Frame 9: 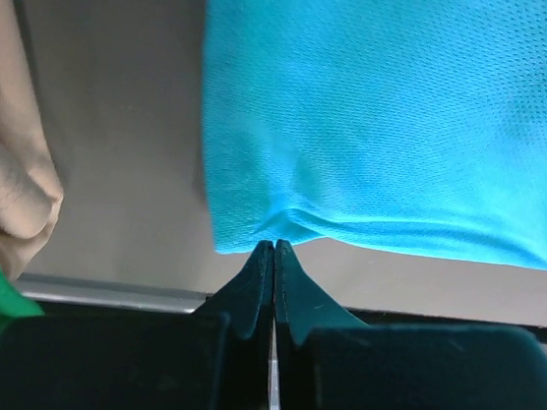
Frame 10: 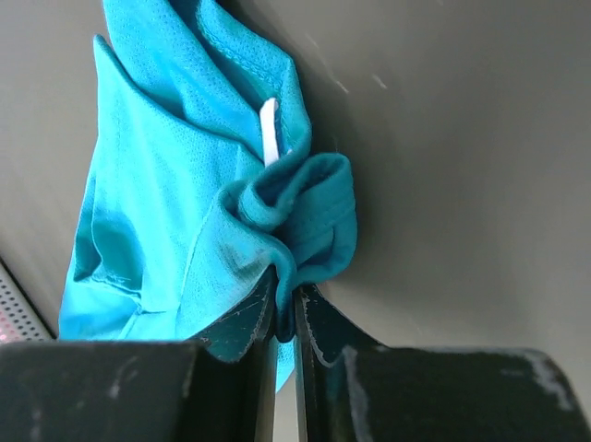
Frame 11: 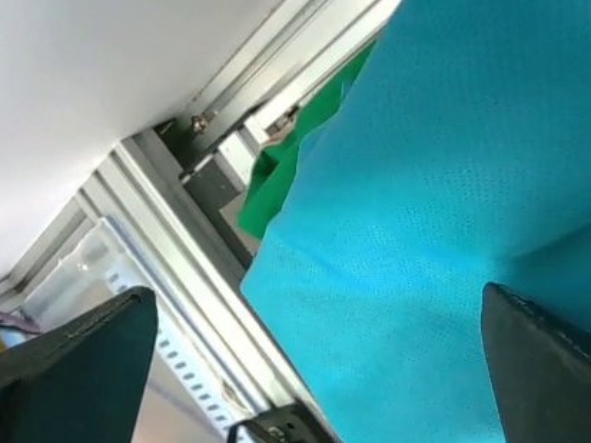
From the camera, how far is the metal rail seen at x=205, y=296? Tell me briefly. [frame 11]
Around 15.3 inches.
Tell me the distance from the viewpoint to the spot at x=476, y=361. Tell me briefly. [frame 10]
Maybe 1.3 inches.
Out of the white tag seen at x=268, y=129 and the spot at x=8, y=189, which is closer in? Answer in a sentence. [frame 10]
The nearer one is the white tag seen at x=268, y=129.
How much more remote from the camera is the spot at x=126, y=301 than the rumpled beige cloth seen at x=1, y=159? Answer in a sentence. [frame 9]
It's 6.8 inches farther away.
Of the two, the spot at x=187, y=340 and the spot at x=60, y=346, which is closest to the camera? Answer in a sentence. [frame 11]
Pretty sure it's the spot at x=60, y=346.
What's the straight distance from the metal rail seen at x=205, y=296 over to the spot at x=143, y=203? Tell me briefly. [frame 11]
Best guess: 3.0 inches.
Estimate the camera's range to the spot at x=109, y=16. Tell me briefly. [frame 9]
Estimated at 4.0 inches.
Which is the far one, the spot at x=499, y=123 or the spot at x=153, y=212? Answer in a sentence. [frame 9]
The spot at x=153, y=212 is further.
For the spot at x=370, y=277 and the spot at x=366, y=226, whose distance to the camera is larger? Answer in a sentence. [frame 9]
The spot at x=370, y=277 is deeper.
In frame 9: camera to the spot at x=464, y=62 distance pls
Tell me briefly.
Somewhere near 4.3 inches.
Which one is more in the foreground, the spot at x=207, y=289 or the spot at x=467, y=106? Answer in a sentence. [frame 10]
The spot at x=467, y=106 is nearer the lens.
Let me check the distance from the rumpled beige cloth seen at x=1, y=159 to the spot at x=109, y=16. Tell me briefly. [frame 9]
Somewhere around 2.0 inches.
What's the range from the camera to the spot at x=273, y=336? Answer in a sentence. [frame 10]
It's about 4.0 inches away.
